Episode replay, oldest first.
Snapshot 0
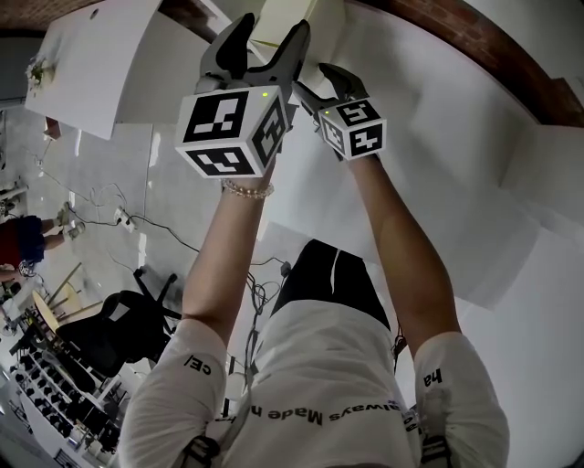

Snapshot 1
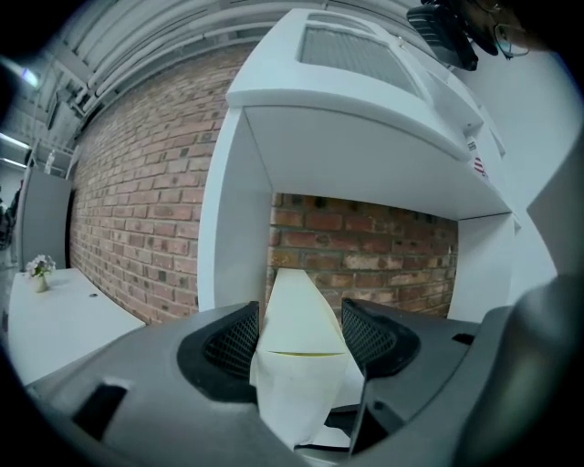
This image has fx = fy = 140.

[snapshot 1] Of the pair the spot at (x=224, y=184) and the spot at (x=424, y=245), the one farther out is the spot at (x=424, y=245).
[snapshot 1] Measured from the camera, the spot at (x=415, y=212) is 41.6 centimeters away.
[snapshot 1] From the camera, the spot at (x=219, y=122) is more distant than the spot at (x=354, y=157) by 24.6 centimeters.
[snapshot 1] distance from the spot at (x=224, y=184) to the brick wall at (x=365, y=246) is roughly 41.4 centimeters
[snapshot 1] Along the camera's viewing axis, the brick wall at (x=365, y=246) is 40.1 centimeters out.
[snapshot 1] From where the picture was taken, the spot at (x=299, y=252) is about 39.3 centimeters away.
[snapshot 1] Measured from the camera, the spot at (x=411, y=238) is 41.0 centimeters away.
